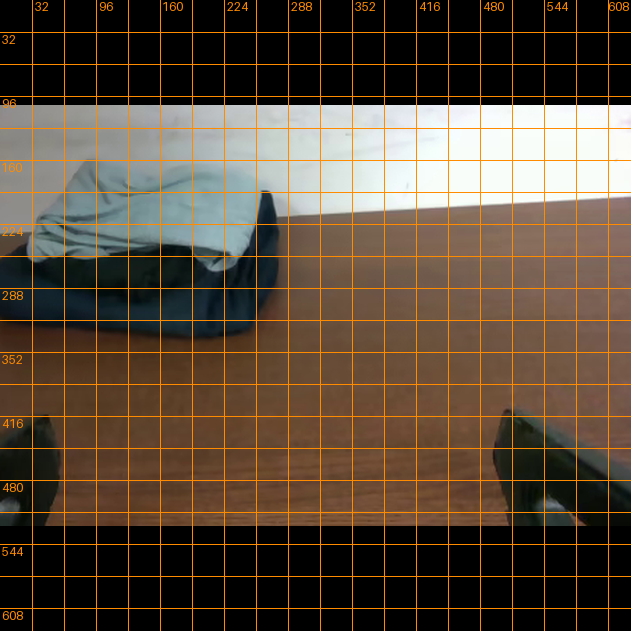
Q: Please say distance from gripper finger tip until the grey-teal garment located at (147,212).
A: 37.8cm
